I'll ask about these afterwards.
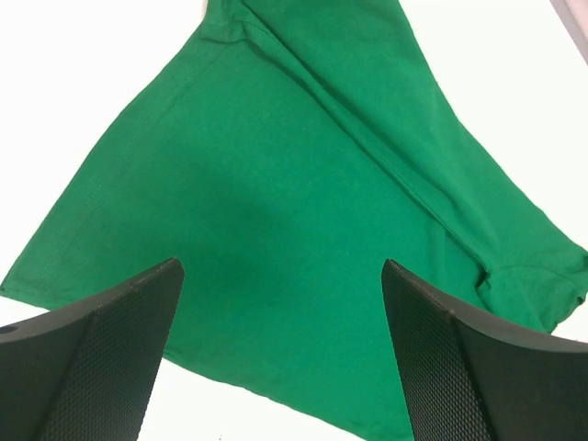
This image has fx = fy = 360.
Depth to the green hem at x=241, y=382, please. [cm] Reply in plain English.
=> 29.5 centimeters or so.
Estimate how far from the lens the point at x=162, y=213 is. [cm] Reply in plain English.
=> Somewhere near 24.4 centimeters.
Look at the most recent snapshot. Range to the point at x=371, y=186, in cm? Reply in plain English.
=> Roughly 31.8 centimeters from the viewpoint.
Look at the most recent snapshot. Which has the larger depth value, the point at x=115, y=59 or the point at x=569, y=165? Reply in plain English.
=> The point at x=569, y=165.
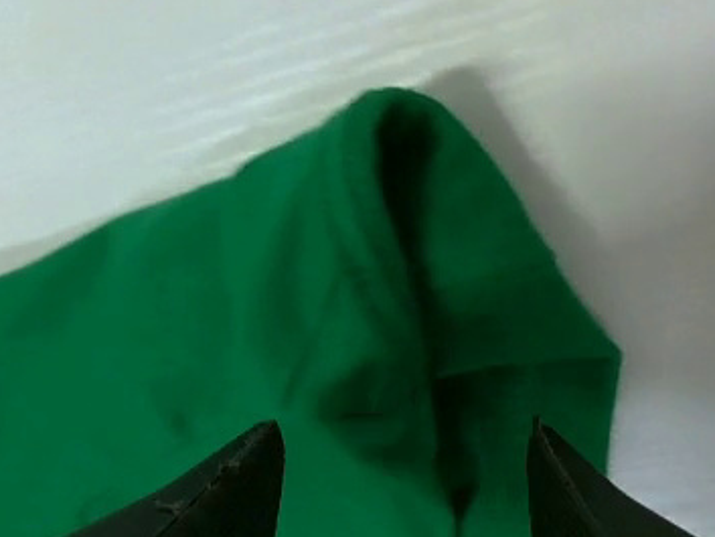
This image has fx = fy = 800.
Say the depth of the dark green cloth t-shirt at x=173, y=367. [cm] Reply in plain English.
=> Roughly 18.7 centimeters.
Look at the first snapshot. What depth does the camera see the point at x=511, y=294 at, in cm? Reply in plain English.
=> Approximately 43.1 centimeters.
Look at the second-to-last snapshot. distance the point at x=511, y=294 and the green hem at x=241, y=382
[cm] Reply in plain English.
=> 33.7 centimeters
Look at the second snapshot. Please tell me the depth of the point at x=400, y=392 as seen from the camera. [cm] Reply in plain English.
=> The point at x=400, y=392 sits about 16.0 centimeters away.
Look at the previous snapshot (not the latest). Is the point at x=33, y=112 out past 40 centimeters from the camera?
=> no
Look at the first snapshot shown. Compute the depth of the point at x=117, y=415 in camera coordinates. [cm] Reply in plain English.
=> Close to 9.6 centimeters.
